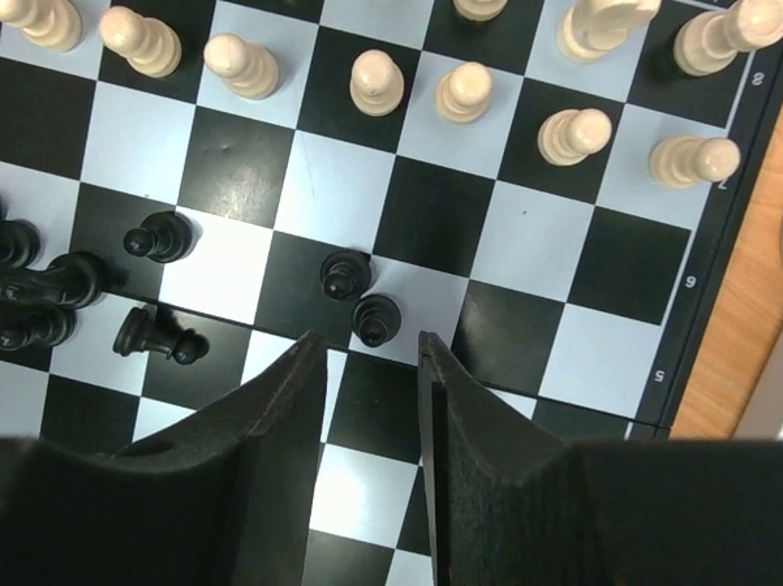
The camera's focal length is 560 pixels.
The lateral offset of the board at x=550, y=263 from the gripper fingertips is 5 centimeters right.
The along-axis distance from the fingertips to the board at x=550, y=263 works out to 3 centimeters.
The black pawn at x=143, y=337 lies to the gripper's left.
